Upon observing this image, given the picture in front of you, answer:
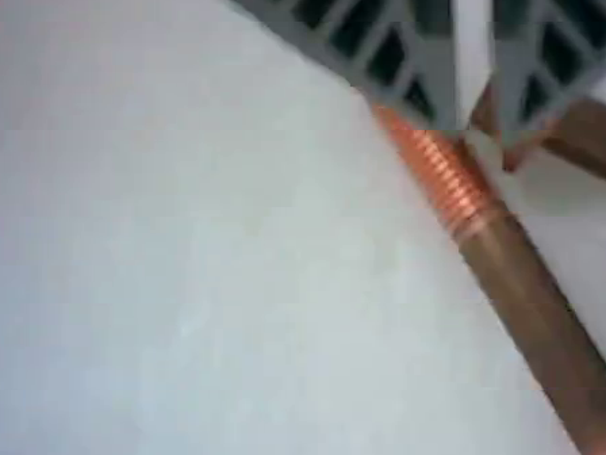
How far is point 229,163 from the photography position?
0.222m

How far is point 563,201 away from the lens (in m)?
0.224

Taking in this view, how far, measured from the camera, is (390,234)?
0.223 meters

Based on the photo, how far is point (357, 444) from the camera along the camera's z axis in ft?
0.734

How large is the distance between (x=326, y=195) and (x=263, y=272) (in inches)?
1.43

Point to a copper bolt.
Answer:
(529, 316)

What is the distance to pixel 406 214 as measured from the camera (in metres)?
0.223

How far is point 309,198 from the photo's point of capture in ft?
0.730

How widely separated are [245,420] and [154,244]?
7.3cm

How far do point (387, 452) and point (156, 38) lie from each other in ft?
0.566

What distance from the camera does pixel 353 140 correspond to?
223 mm

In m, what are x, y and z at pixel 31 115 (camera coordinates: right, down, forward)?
(-0.097, -0.040, 0.220)

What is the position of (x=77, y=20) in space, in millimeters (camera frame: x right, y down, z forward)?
(-80, -73, 220)

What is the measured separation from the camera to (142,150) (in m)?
0.221

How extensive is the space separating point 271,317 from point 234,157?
0.196 ft
